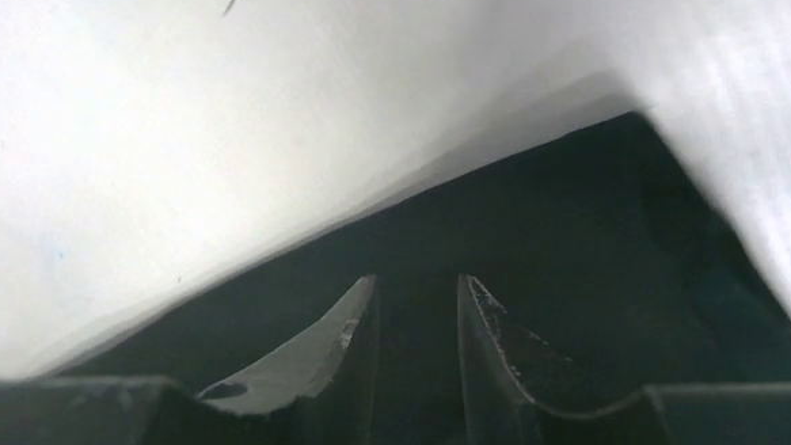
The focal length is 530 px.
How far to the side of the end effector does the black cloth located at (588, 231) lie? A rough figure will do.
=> In the left-right direction, the black cloth located at (588, 231) is displaced from the claw by 6 centimetres to the right.
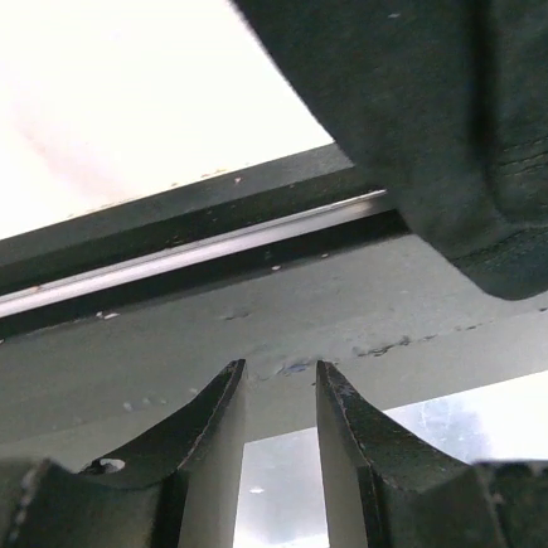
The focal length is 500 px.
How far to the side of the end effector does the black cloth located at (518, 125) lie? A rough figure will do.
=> In the left-right direction, the black cloth located at (518, 125) is displaced from the claw by 5 centimetres to the right.
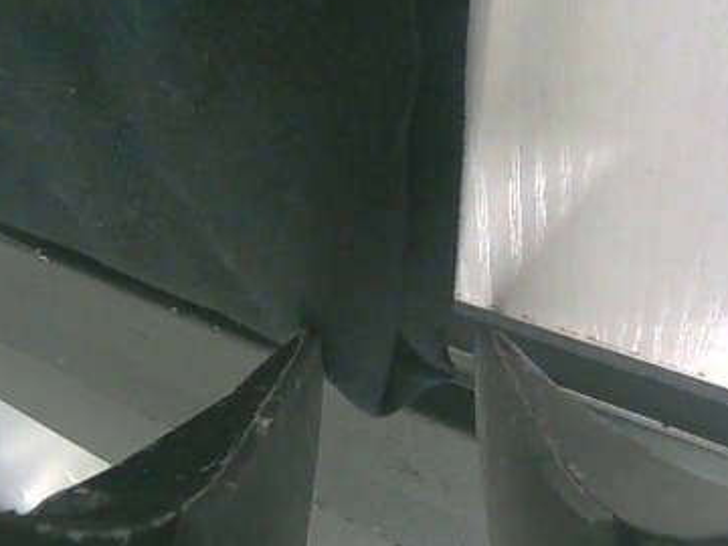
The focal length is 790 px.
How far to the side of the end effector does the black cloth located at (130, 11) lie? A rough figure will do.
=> In the left-right direction, the black cloth located at (130, 11) is displaced from the claw by 4 centimetres to the left.
